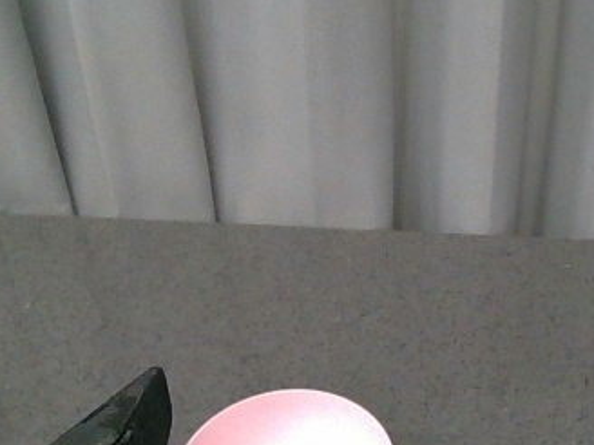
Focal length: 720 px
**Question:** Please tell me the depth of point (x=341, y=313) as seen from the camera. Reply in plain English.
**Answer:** In this image, the depth of point (x=341, y=313) is roughly 0.587m.

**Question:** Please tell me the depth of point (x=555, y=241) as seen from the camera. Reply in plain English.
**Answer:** In this image, the depth of point (x=555, y=241) is roughly 0.655m.

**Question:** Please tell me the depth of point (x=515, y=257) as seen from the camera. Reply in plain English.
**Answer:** In this image, the depth of point (x=515, y=257) is roughly 0.636m.

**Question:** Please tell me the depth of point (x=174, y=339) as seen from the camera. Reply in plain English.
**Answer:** In this image, the depth of point (x=174, y=339) is roughly 0.576m.

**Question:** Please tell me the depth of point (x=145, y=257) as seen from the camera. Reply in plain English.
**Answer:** In this image, the depth of point (x=145, y=257) is roughly 0.678m.

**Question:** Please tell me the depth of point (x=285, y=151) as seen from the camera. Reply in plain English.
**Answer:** In this image, the depth of point (x=285, y=151) is roughly 0.679m.

